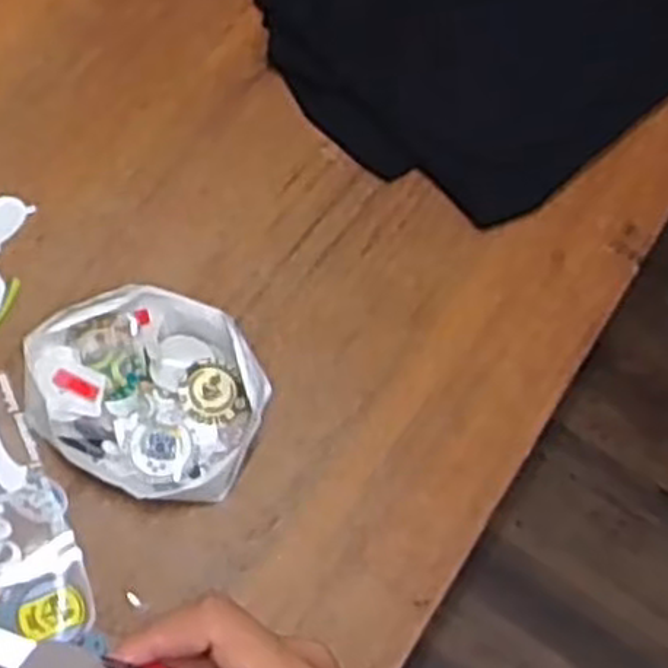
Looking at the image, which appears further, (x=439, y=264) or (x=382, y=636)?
(x=439, y=264)

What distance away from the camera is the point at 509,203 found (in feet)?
3.13

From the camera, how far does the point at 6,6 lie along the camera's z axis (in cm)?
98.6

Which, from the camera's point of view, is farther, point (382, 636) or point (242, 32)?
point (242, 32)

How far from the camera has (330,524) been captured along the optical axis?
2.765ft

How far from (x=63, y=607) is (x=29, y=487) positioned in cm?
10.3

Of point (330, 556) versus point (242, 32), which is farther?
point (242, 32)

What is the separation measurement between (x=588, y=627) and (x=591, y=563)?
103 mm

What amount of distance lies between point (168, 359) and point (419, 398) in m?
0.22

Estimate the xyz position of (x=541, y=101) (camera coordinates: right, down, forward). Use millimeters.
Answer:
(178, -202, 942)

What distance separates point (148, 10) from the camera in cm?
100.1

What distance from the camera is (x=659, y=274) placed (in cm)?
189.3

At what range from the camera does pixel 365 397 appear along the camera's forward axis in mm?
887

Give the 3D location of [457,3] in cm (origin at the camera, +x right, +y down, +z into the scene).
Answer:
(10.1, -28.1, 91.8)

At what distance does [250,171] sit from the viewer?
95.1 cm

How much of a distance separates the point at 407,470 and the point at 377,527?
57 mm

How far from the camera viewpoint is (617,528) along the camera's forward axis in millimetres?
1730

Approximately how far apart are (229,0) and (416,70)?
21.7 cm

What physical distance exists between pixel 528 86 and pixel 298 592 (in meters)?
0.48

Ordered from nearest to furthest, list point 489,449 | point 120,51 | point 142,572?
1. point 142,572
2. point 489,449
3. point 120,51

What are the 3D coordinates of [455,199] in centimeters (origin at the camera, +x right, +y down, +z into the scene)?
(10.8, -12.1, 96.2)

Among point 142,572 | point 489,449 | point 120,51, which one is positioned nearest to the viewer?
point 142,572

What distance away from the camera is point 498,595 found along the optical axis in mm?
1648
